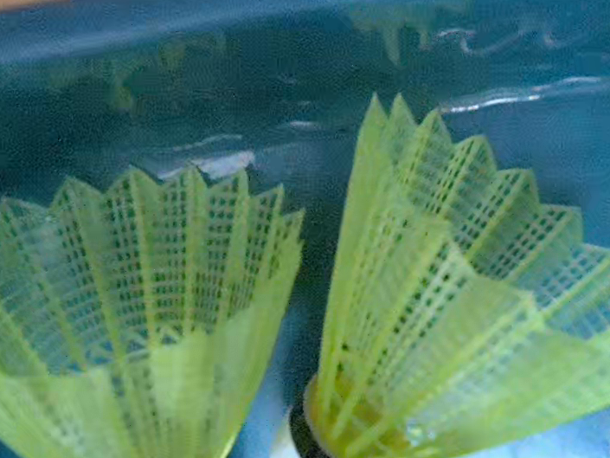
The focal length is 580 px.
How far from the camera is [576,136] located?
0.119m

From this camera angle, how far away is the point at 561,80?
0.116m

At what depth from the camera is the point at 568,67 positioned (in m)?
0.113

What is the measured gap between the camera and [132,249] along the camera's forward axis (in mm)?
117

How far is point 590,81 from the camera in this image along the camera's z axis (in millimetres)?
116

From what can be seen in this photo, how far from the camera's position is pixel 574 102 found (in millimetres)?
118

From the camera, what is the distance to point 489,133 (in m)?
0.119

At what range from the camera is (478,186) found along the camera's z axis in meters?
0.114
